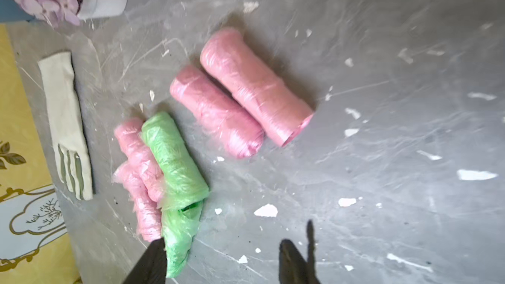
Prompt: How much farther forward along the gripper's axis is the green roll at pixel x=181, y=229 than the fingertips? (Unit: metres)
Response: Something like 0.127 metres.

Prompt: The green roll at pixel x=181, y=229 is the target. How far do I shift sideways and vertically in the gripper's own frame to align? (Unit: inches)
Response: It's 1.5 inches left and 5.6 inches down in the gripper's frame.

